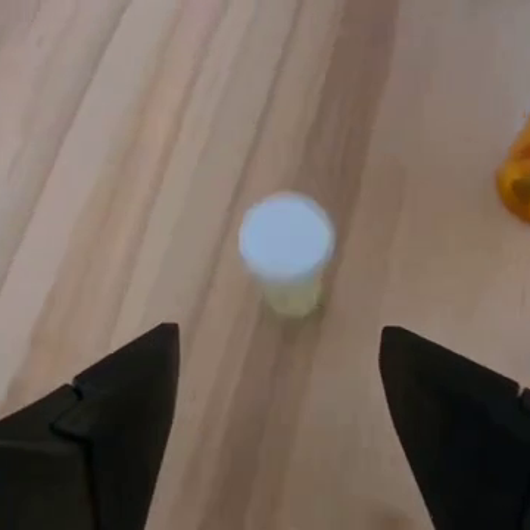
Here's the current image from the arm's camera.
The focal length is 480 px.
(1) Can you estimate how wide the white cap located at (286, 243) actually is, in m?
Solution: My estimate is 0.027 m.
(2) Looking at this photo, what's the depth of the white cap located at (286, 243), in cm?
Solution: Depth: 13.9 cm.
